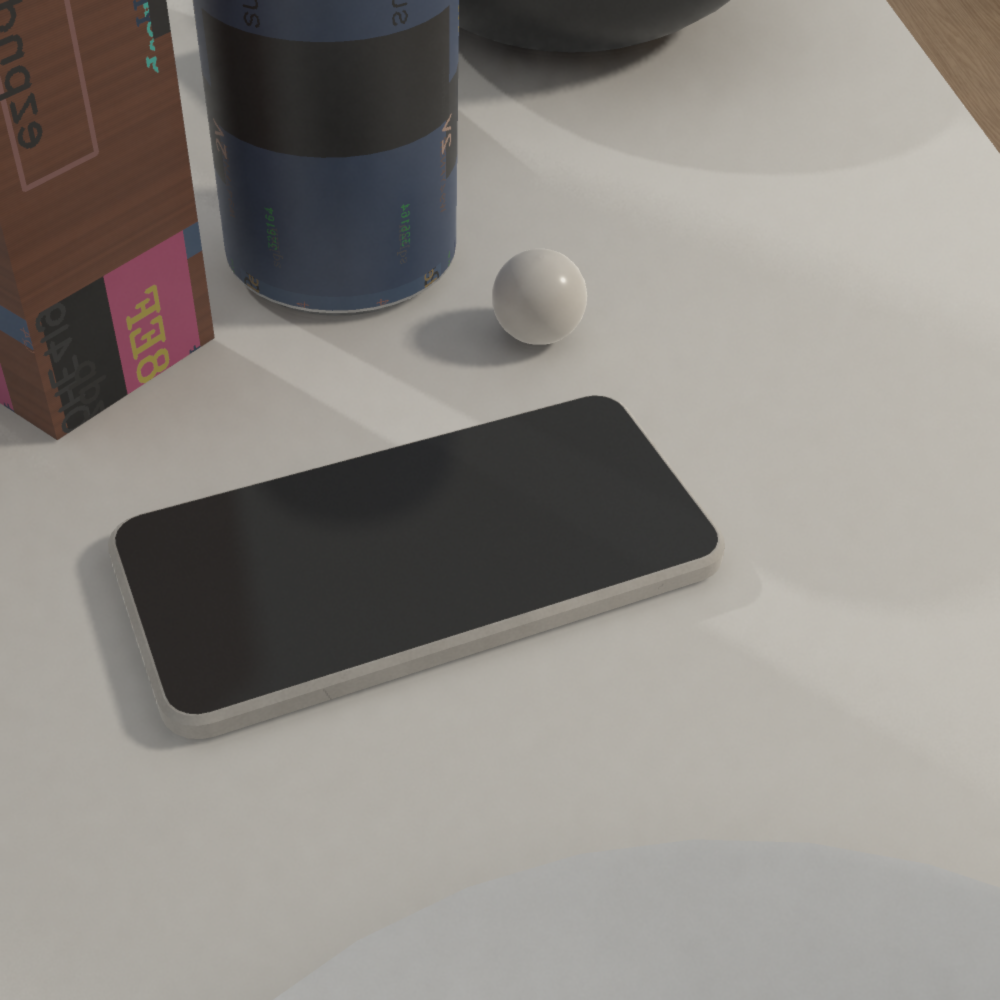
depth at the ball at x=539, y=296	39 cm.
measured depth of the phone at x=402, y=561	34 cm.
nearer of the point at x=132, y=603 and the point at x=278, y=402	The point at x=132, y=603.
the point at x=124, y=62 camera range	34 cm.
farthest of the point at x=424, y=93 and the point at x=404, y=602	The point at x=424, y=93.
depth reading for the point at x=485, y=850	29 cm.
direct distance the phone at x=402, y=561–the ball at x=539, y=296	10 cm.
